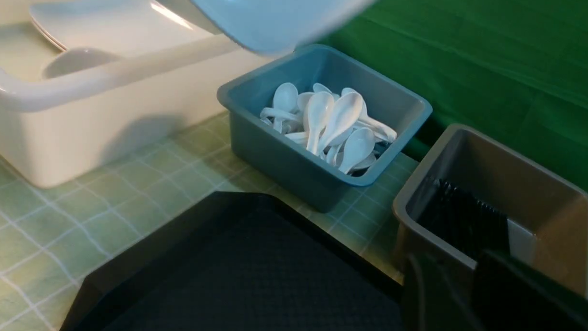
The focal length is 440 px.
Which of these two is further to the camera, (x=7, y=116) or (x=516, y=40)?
(x=516, y=40)

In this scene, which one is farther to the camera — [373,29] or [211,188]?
[373,29]

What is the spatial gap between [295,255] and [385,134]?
0.789 ft

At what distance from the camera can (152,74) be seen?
0.469 metres

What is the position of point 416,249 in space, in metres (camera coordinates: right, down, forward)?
(0.137, 0.094, 0.484)

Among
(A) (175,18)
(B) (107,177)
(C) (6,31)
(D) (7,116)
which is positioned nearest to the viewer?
(D) (7,116)

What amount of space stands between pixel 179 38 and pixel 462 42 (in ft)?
1.571

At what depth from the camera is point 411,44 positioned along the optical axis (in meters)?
0.689

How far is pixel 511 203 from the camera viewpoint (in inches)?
26.71

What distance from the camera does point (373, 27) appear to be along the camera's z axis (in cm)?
71.1

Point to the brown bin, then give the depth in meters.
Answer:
[549, 215], 0.654 meters

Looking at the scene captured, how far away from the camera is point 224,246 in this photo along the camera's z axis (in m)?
0.489

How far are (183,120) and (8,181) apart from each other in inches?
8.62

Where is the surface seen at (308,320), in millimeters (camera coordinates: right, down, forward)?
(15, 158, 445)

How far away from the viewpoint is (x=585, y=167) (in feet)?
2.062

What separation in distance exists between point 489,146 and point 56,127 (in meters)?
0.580

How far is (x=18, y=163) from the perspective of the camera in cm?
46.9

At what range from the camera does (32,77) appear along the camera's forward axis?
62.1 cm
